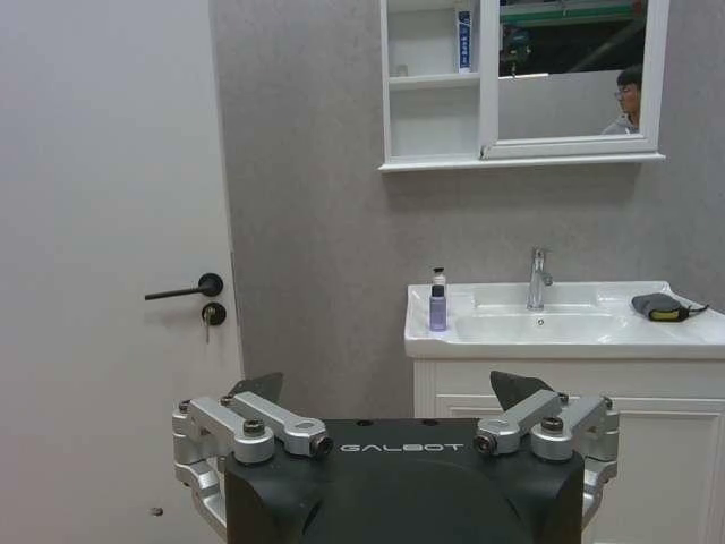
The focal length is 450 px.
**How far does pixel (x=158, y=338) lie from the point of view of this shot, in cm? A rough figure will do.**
Approx. 99 cm.

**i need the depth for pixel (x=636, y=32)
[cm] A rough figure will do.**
Approx. 120 cm.

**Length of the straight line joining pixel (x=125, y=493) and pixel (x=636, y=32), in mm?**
Approx. 1767 mm.

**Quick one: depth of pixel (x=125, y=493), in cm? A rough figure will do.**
Approx. 106 cm.

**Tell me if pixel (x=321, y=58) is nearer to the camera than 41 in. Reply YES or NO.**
NO.

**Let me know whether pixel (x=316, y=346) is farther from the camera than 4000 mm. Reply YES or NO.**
NO.

